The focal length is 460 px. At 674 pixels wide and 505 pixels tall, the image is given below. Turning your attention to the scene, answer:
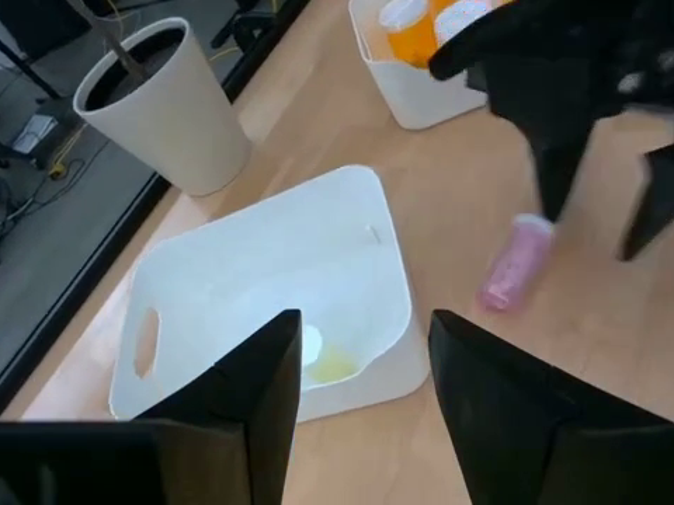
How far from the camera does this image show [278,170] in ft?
1.55

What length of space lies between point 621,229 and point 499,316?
0.313ft

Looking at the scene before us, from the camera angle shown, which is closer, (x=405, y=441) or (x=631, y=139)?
(x=405, y=441)

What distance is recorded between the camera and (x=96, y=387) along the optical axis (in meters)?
0.40

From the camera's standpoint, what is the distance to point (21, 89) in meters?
3.63

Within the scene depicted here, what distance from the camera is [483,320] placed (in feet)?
0.97

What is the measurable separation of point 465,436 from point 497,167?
312mm

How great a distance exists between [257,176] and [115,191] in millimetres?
2191

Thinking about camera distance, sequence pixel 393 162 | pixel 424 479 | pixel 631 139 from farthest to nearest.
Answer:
pixel 393 162
pixel 631 139
pixel 424 479

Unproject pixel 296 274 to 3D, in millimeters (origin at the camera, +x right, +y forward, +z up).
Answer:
(-33, 372, -18)

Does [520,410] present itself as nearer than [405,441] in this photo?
Yes

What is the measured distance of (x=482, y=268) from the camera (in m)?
0.32

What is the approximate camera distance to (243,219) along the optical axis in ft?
1.05

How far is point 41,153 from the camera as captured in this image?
283.9 cm

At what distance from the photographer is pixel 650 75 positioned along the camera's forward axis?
20.0 cm

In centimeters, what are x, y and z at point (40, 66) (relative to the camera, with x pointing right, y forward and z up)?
(-265.8, 395.5, 166.4)

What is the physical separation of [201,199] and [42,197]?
9.062ft
